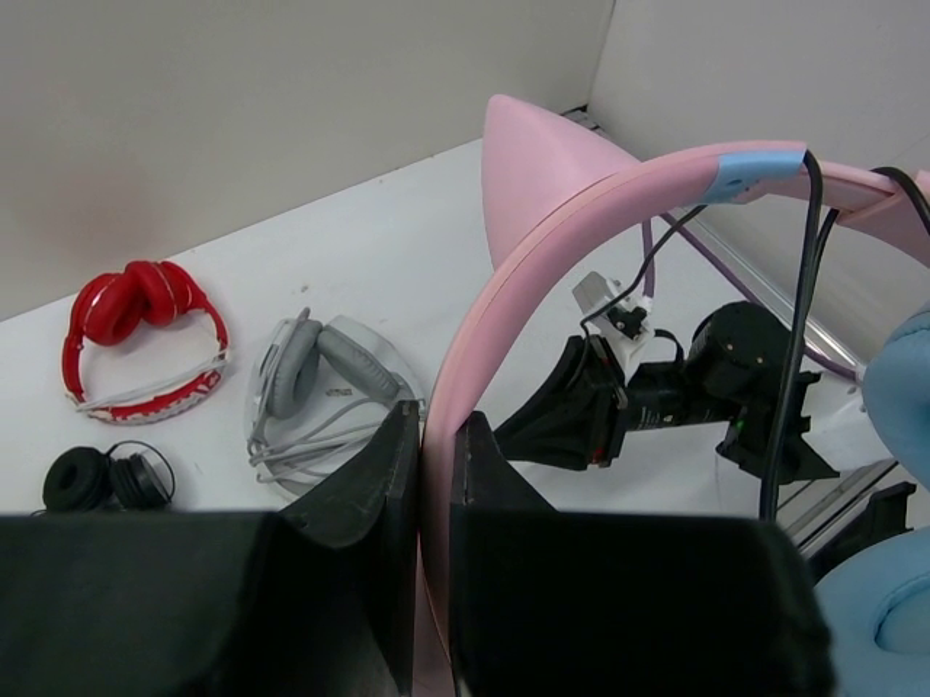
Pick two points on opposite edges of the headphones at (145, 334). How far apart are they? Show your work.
True size ≈ 18.9 cm
Opposite edges: (145, 262), (145, 421)
Size in pixels = 421 - 262 = 159 px
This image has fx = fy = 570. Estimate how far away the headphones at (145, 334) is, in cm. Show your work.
Distance from the camera = focal length · true size / size in pixels = 570 · 18.9 / 159 = 67.8 cm
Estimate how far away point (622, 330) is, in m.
0.419
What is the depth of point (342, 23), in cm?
66.4
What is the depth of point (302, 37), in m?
0.649
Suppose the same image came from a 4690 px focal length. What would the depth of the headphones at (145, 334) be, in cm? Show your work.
Distance from the camera = focal length · true size / size in pixels = 4690 · 18.9 / 159 = 557.5 cm
